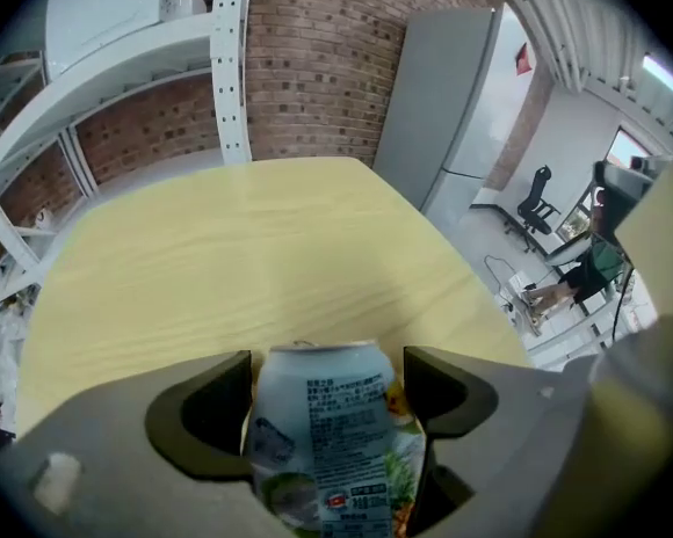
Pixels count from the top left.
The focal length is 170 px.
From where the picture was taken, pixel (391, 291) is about 14.9 centimetres away.
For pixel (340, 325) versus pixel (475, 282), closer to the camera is pixel (340, 325).
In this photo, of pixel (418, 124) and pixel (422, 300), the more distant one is pixel (418, 124).
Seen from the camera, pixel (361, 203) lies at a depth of 22.1 centimetres.
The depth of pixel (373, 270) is 15.8 centimetres.
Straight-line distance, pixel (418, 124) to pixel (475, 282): 92.0 centimetres.
